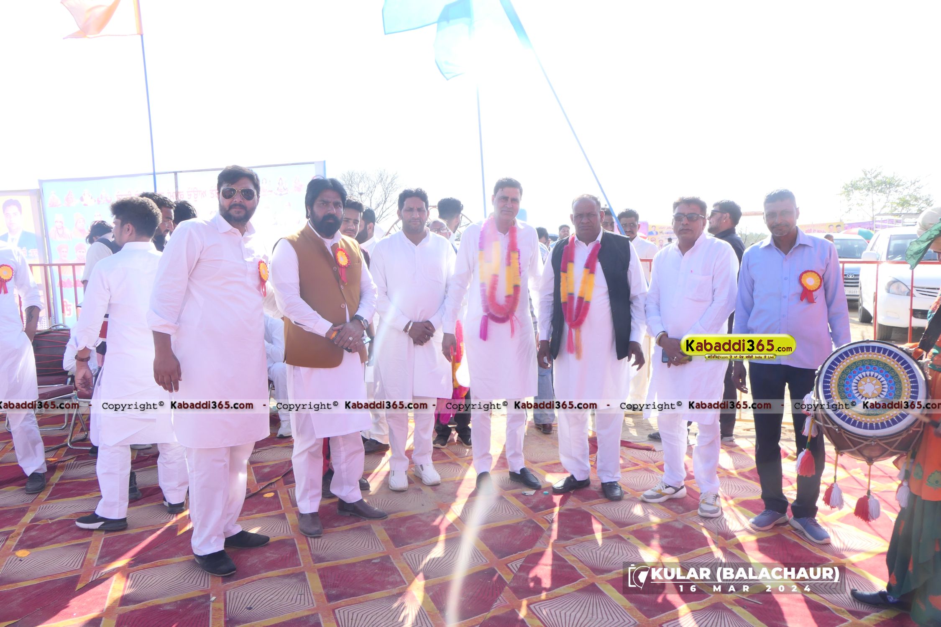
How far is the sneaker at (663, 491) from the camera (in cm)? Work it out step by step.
Opposite edges: (639, 497), (685, 488)
Physical size parallel to the image plane ~ 27.0 cm
Apparent size = sqrt((685 - 639)**2 + (497 - 488)**2) = 47 px
Focal length ~ 730 px
Distance = focal length * physical size / apparent size = 730 * 27.0 / 47 = 419.4 cm
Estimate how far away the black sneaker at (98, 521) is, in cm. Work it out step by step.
Opposite edges: (75, 520), (127, 526)
Physical size parallel to the image plane ~ 26.6 cm
Apparent size = sqrt((127 - 75)**2 + (526 - 520)**2) = 52 px
Distance = focal length * physical size / apparent size = 730 * 26.6 / 52 = 373.4 cm
